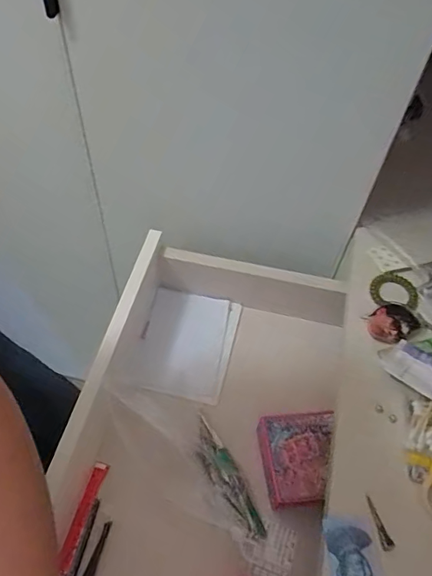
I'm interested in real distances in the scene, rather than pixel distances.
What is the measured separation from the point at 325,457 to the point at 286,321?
0.22 m

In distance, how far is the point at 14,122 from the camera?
20.69 inches

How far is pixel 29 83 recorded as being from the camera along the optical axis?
491 mm

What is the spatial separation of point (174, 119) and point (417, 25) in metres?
0.24

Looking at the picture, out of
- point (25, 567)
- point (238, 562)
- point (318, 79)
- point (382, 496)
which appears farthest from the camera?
point (238, 562)

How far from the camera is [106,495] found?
481 mm

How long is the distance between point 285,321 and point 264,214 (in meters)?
0.18

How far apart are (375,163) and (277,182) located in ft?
0.31

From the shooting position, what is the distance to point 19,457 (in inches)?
10.18

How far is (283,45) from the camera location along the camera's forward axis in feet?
0.99

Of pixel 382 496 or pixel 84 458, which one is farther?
pixel 84 458

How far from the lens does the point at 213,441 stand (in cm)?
52.2

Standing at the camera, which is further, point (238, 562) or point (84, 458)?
point (84, 458)

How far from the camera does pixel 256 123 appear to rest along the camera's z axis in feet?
1.34

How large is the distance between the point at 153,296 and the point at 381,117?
1.208 feet

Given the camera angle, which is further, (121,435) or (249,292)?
(249,292)

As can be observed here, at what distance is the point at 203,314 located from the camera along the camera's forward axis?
643 millimetres

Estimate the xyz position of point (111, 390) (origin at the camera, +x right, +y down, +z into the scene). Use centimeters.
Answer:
(-12.7, 12.4, 53.1)

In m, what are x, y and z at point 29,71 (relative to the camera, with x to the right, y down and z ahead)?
(-0.198, -0.227, 0.482)

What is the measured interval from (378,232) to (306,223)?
102 mm

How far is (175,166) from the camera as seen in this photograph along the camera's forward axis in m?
0.52

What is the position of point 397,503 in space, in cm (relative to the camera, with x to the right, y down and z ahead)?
(15.6, 18.8, 39.8)

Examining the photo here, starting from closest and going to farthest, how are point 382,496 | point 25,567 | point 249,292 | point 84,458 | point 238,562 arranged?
1. point 25,567
2. point 382,496
3. point 238,562
4. point 84,458
5. point 249,292
